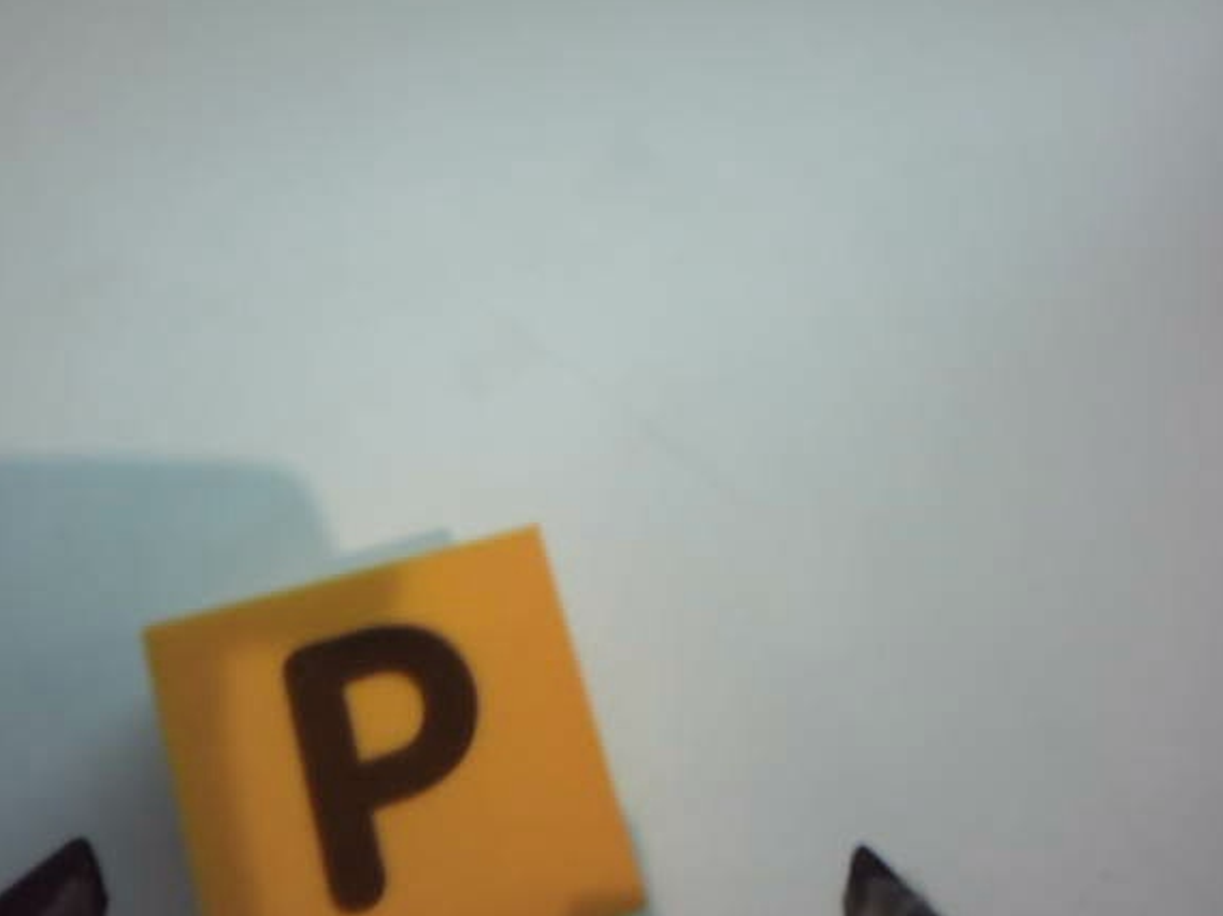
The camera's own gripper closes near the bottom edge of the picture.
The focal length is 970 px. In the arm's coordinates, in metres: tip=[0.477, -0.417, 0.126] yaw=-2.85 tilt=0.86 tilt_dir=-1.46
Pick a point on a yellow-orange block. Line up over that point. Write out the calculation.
Yellow-orange block: pixel (398, 770)
Going straight down, the gripper lands at: (446, 872)
Error right in the image ≈ -0.006 m
Error up in the image ≈ 0.010 m
Image right, in the arm's axes = (cos(yaw), sin(yaw)) = (cos(-2.85), sin(-2.85)) = (-0.958, -0.287)
Image up, in the arm's axes = (-sin(yaw), cos(yaw)) = (0.287, -0.958)
Move = error right × image right + error up × image up = -0.006 × (-0.958, -0.287) + 0.010 × (0.287, -0.958) = (0.009, -0.008) m
Target = tip + move = (0.477, -0.417) + (0.009, -0.008) = (0.486, -0.425) m
Length of the move = √(0.009² + (-0.008)²) = 0.012 m
Already lined up (within 0.02 m)? 0.012 < 0.02, so yes
